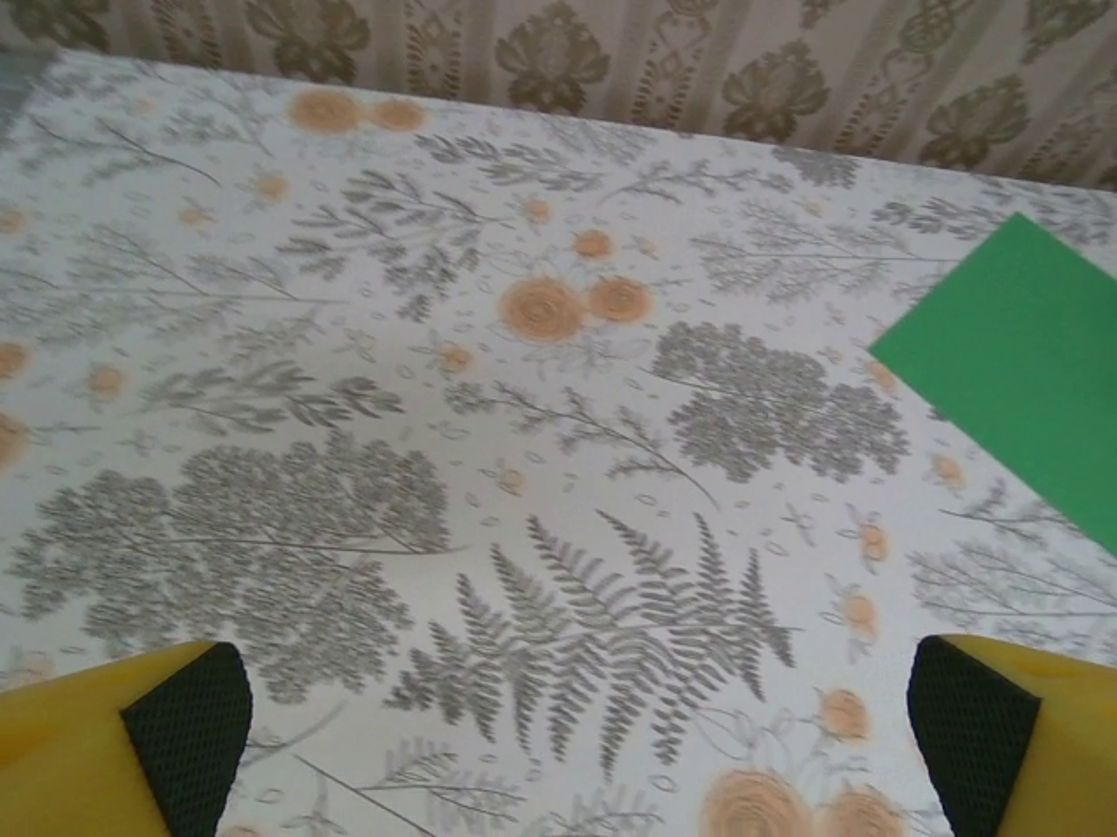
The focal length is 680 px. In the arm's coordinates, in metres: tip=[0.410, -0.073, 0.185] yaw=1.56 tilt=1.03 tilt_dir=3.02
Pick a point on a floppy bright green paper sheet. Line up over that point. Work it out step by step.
Floppy bright green paper sheet: pixel (1006, 347)
Spot straight below the gripper: (493, 777)
Offset right in the image ~ 0.276 m
Offset up in the image ~ 0.213 m
Image right, in the arm's axes = (cos(yaw), sin(yaw)) = (cos(1.56), sin(1.56)) = (0.011, 1.000)
Image up, in the arm's axes = (-sin(yaw), cos(yaw)) = (-1.000, 0.011)
Move = offset right * image right + offset up * image up = 0.276 * (0.011, 1.000) + 0.213 * (-1.000, 0.011) = (-0.210, 0.278) m
Target = tip + move = (0.410, -0.073) + (-0.210, 0.278) = (0.200, 0.205) m
Distance to move = sqrt((-0.210)**2 + 0.278**2) = 0.348 m
Already lined up (within 0.02 m)? 0.348 >= 0.02, so no
